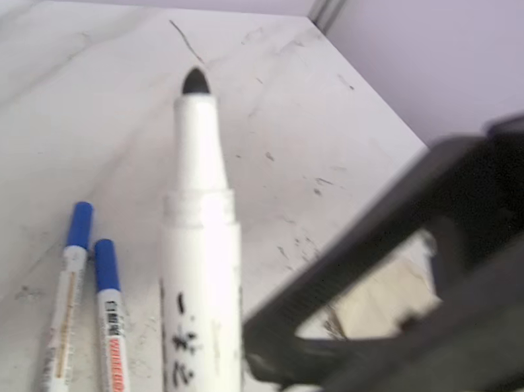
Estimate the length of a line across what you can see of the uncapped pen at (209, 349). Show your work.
Real size ≈ 1.2 cm
Endpoints: (163, 350), (241, 349)
Size in pixels = √((241 - 163)² + (350 - 349)²) = 78 px
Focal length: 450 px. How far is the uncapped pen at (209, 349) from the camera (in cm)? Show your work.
Distance = focal length × real size / size in pixels = 450 × 1.2 / 78 = 6.9 cm
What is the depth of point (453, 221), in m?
0.11
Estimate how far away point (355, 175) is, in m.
0.47
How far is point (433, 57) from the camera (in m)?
0.61
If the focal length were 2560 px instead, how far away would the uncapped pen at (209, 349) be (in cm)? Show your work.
Distance = focal length × real size / size in pixels = 2560 × 1.2 / 78 = 39.4 cm
